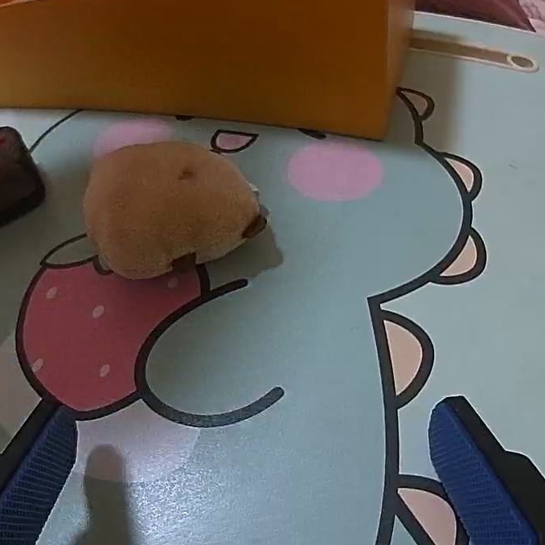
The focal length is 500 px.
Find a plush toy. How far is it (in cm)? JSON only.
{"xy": [161, 206], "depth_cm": 13.9}
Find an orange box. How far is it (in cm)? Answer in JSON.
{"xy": [259, 17], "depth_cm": 16.4}
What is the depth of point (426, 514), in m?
0.103
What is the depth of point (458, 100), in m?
0.207
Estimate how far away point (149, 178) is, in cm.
14.2
